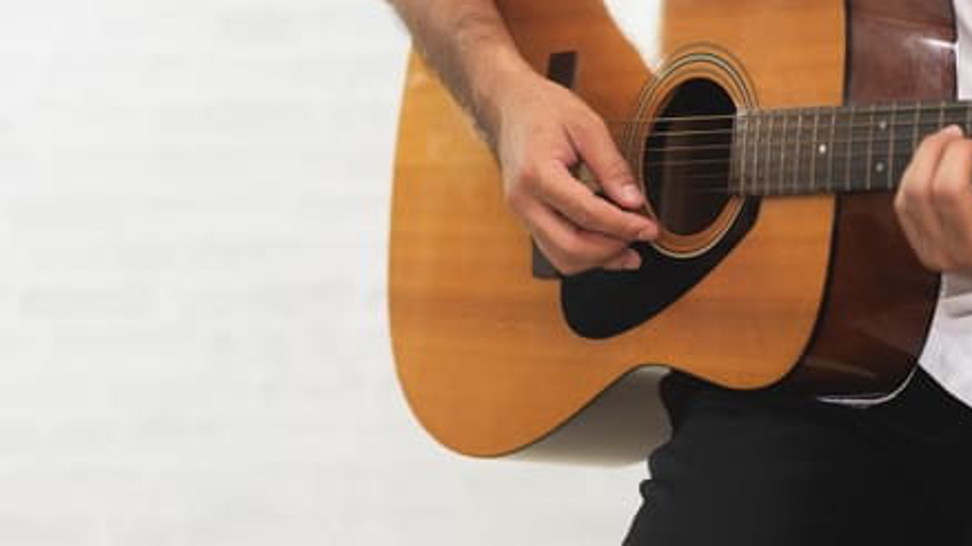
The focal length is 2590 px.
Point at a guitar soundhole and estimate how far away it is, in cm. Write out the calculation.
Location: (689, 158)
Opposite edges: (680, 234), (700, 78)
Size in the image = √((700 - 680)² + (234 - 78)²) = 157 px
Real size ≈ 10.5 cm
Distance = focal length × real size / size in the image = 2590 × 10.5 / 157 = 173.2 cm
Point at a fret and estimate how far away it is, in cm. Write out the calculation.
Location: (877, 154)
Opposite edges: (877, 107), (879, 189)
Size in the image = √((879 - 877)² + (189 - 107)²) = 82 px
Real size ≈ 5.0 cm
Distance = focal length × real size / size in the image = 2590 × 5.0 / 82 = 157.9 cm
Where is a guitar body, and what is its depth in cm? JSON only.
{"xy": [713, 249], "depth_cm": 169.4}
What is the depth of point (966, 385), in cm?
168.7
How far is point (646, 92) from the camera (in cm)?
177.9
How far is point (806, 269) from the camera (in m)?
1.621
